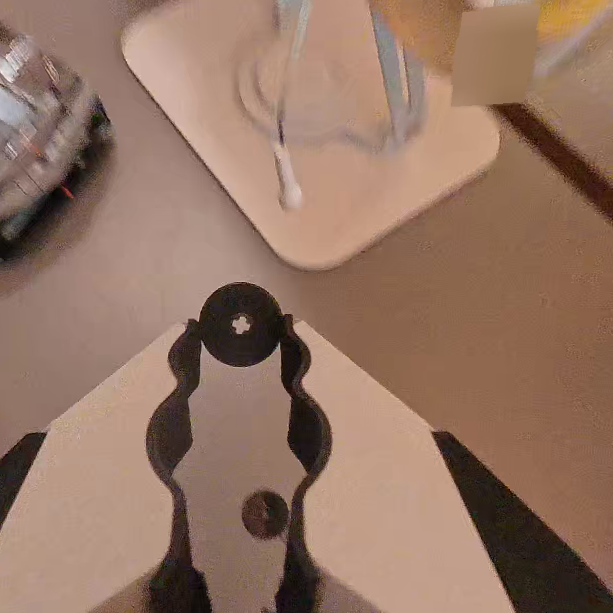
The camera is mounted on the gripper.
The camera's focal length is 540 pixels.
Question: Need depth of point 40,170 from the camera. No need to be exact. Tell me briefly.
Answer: Close to 30 centimetres.

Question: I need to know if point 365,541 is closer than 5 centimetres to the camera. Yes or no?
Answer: no

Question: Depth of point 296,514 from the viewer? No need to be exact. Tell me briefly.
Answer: 8 centimetres from the camera.

